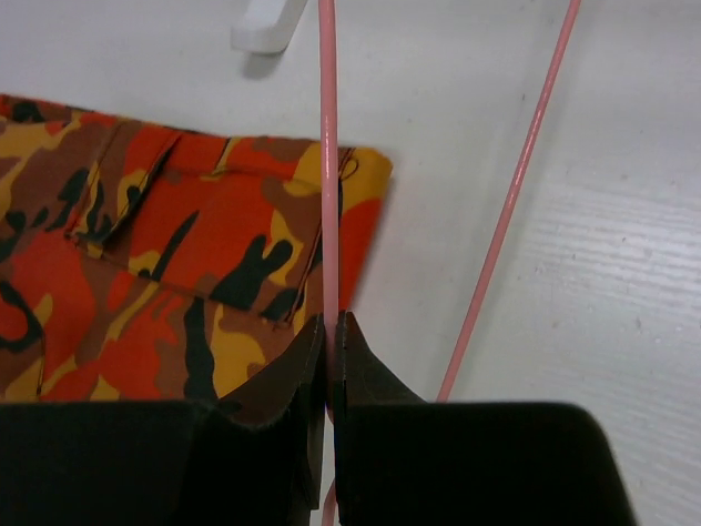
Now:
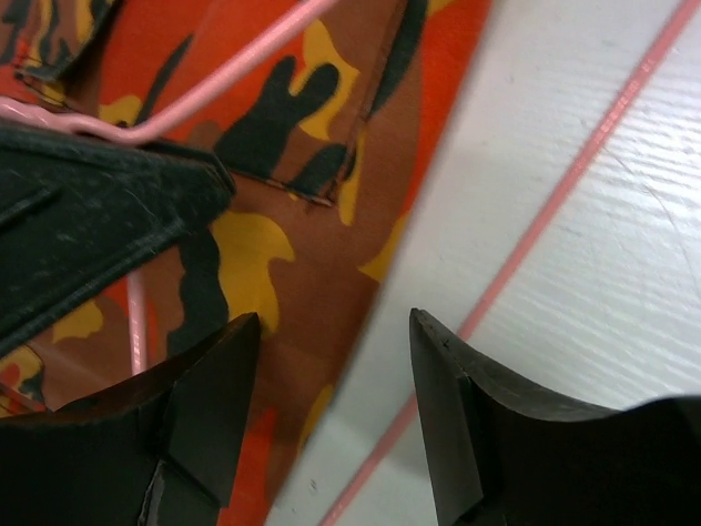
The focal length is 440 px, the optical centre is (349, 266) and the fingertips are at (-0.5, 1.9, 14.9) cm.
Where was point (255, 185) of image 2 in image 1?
[241, 314]
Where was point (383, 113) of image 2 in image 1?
[317, 270]
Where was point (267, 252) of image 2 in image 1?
[247, 359]
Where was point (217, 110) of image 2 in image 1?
[215, 266]
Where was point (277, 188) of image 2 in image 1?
[255, 316]
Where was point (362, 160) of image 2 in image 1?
[306, 297]
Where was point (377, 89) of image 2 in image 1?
[313, 256]
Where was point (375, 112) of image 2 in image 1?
[313, 269]
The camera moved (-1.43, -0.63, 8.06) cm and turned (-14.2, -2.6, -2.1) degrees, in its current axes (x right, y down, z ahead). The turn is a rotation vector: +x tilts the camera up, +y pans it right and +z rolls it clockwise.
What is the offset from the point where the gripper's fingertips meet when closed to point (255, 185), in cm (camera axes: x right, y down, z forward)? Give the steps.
Match in image 1: (241, 314)
Lens distortion: small
Without the rotation = (241, 314) rotated by (14.2, 2.6, 2.1) degrees = (262, 201)
Parallax in y = 201 - 185 = 16 px
Pixels from centre = 201 - 266 = -65 px
Depth = (focal length * move down - pixels from centre * move ahead) / parallax = (440 * (-0.63) - (-65) * 8.06) / 16 = (-277.2 - (-523.9)) / 16 = 246.7 / 16 = 15.4 cm
Right of the camera = (x - centre x) * depth / focal length = (255 - 349) * 15.4 / 440 = -3.3 cm
Down from the camera = (y - centre y) * depth / focal length = (185 - 266) * 15.4 / 440 = -2.8 cm
Offset = (right, down, depth) - fingertips = (-3.3, -2.8, 15.4) - (-0.5, 1.9, 14.9) = (-2.8, -4.7, 0.5) cm
Between the fingers? no
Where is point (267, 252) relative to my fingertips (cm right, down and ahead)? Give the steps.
Match in image 1: (247, 359)
Lens distortion: small
Without the rotation = (247, 359) rotated by (14.2, 2.6, 2.1) degrees = (268, 245)
Parallax in y = 245 - 252 = -7 px, too small to triangulate
Depth ~ 14.9 cm
Right of the camera = (x - centre x) * depth / focal length = (267 - 349) * 14.9 / 440 = -2.8 cm
Down from the camera = (y - centre y) * depth / focal length = (252 - 266) * 14.9 / 440 = -0.5 cm
Offset = (right, down, depth) - fingertips = (-2.8, -0.5, 14.9) - (-0.5, 1.9, 14.9) = (-2.3, -2.4, 0.0) cm
Between the fingers? no
